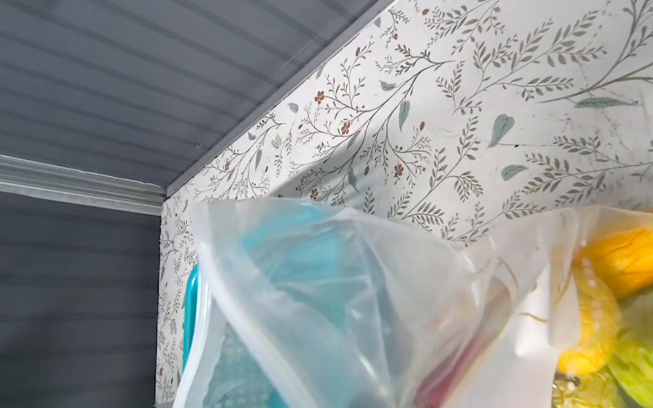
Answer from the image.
**Q: distance between the surface at (69, 334) and the surface at (108, 360)? Reply in plain English.**
Between the surface at (69, 334) and the surface at (108, 360), the distance is 3.1 inches.

**Depth to the surface at (124, 279), please. Reply in plain English.**
The surface at (124, 279) appears at a camera distance of 34.0 inches.

**please estimate depth for the surface at (69, 334)
Reply in plain English.**
The range from the camera to the surface at (69, 334) is 30.6 inches.

**Estimate the distance that separates the surface at (610, 168) and the surface at (124, 279). Reply in plain English.**
The segment joining the surface at (610, 168) and the surface at (124, 279) has a length of 33.6 inches.

**At what distance from the camera does the surface at (58, 396) appear? Reply in plain English.**
The surface at (58, 396) appears at a camera distance of 29.2 inches.

**Compute the depth of the surface at (577, 17) in camera coordinates. Reply in plain English.**
The surface at (577, 17) sits 12.2 inches from the camera.

